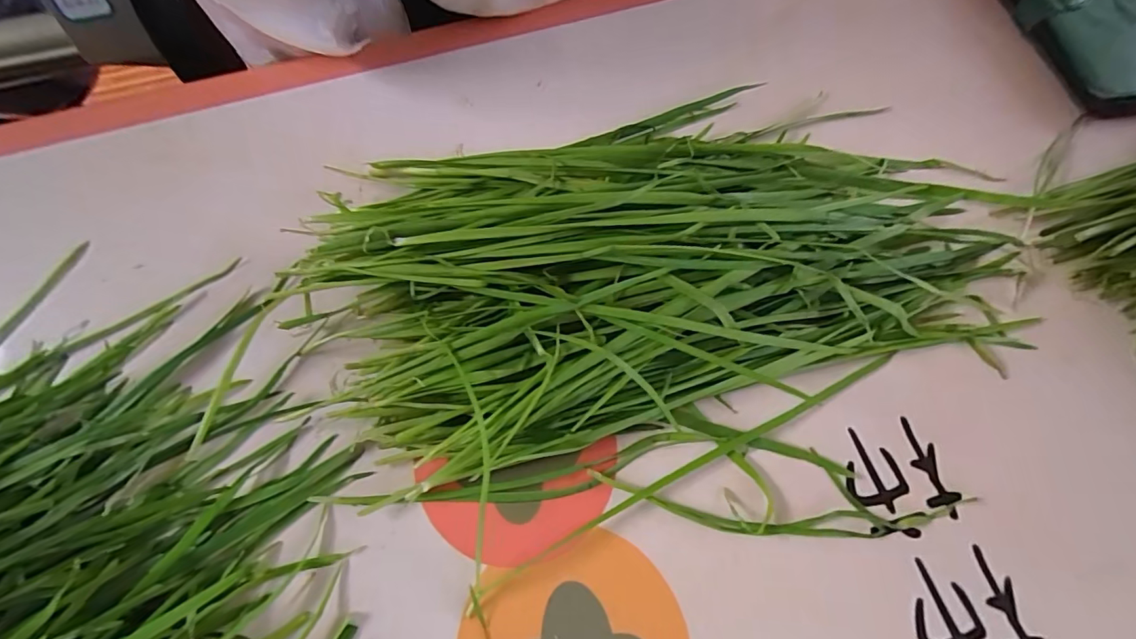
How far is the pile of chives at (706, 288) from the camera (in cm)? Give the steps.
Edges: (345, 403), (1019, 240)
True size: about 35.7 cm
Size in pixels = sqrt((1019 - 345)^2 + (403 - 240)^2) = 693 px
Focal length: about 480 px
Depth = focal length * true size / size in pixels = 480 * 35.7 / 693 = 24.7 cm
